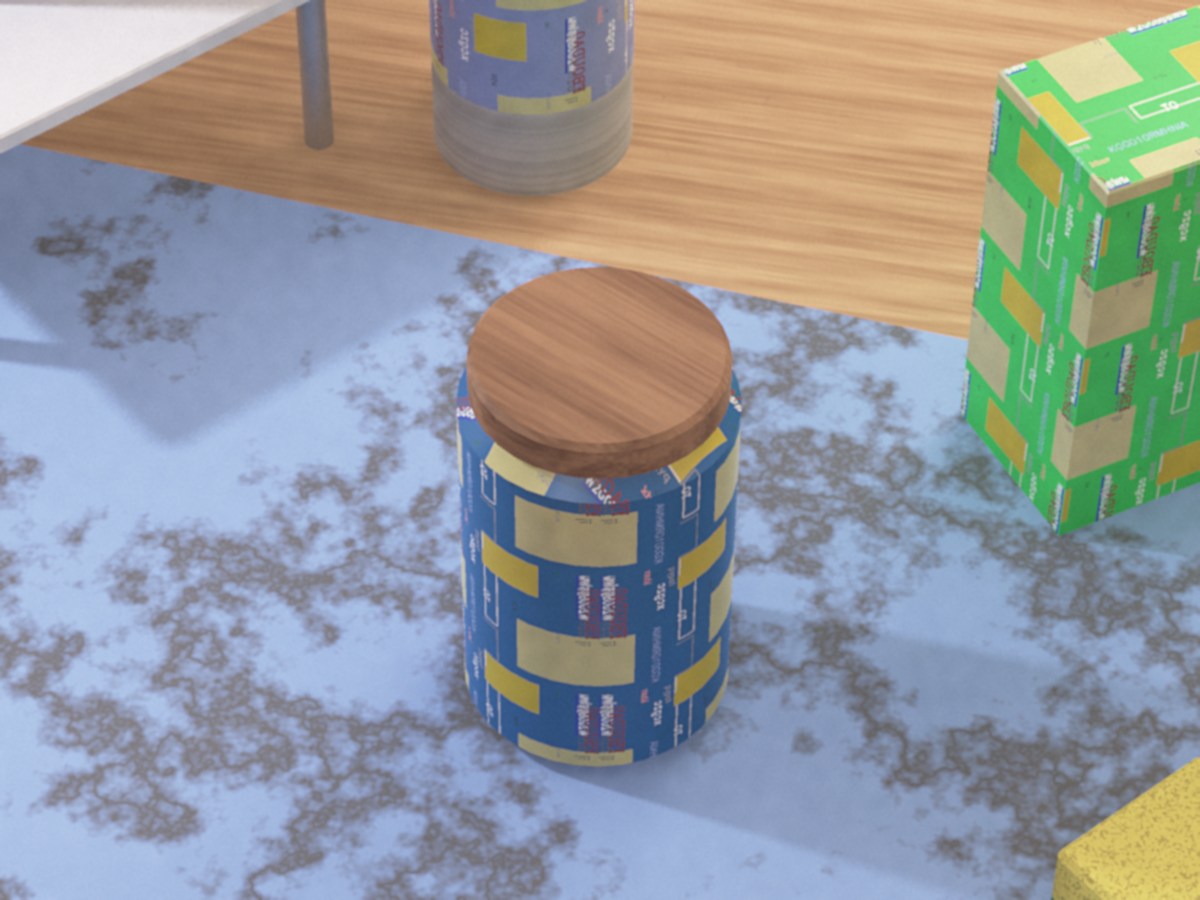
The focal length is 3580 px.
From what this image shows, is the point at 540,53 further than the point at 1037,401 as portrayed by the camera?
Yes

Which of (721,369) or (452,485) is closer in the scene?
(721,369)

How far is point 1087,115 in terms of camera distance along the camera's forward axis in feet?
3.726

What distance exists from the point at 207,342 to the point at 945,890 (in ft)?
1.144

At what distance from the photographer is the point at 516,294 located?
109.0cm

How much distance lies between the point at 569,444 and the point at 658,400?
0.103 feet

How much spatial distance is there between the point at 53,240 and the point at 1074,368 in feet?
1.287

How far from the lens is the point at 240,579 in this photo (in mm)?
1207

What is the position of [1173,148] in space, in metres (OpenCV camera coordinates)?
(0.180, -0.095, 1.125)

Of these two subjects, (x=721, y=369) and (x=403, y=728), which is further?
(x=403, y=728)

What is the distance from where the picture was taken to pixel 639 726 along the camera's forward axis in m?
1.133

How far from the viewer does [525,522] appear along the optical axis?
42.16 inches

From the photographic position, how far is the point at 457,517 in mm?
1228

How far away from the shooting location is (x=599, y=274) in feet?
3.596

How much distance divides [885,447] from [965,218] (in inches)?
4.93

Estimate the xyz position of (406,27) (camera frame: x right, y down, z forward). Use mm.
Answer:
(-76, -167, 1412)

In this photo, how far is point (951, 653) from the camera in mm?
1186
